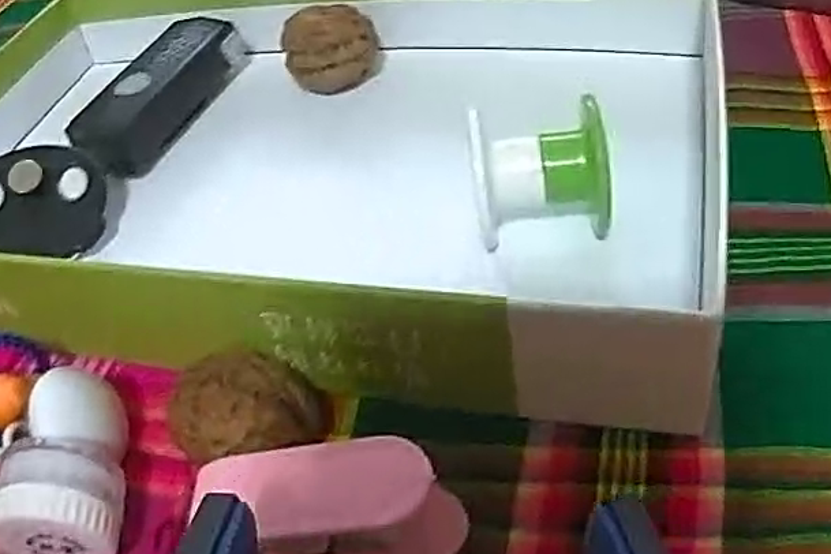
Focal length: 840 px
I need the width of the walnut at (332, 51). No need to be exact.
About 3 cm

